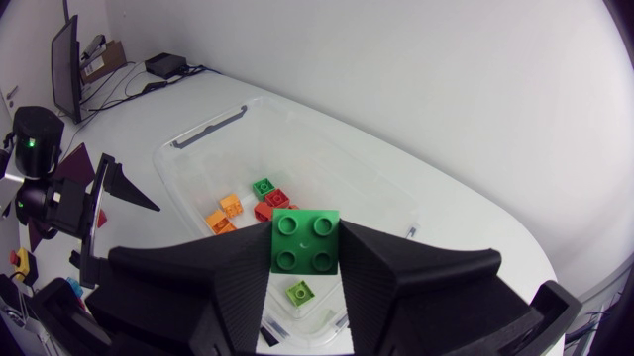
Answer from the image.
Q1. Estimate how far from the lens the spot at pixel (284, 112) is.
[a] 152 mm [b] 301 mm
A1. b

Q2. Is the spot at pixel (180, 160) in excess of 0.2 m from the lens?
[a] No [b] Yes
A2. b

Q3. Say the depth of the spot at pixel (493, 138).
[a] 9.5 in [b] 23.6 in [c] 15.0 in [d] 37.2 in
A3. c

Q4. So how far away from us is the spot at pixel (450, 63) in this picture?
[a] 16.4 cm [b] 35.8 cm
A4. b

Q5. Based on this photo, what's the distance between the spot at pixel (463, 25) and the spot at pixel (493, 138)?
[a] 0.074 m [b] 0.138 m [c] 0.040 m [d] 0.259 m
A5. d

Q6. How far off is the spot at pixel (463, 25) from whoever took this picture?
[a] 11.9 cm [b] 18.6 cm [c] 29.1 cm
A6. c

